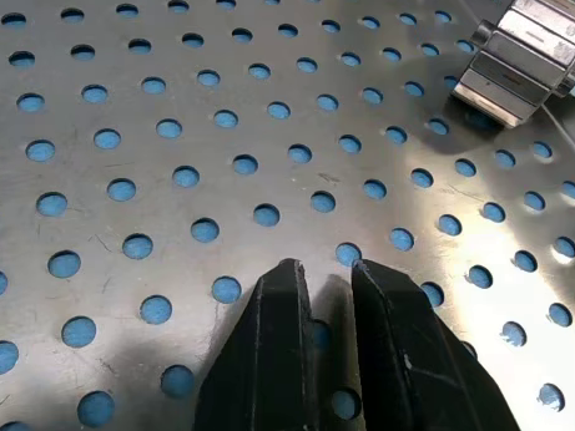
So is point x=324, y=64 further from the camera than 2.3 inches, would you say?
Yes.

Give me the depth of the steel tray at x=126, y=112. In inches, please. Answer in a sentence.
The depth is 4.7 inches.

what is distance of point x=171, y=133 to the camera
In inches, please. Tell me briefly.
Depth: 4.8 inches.

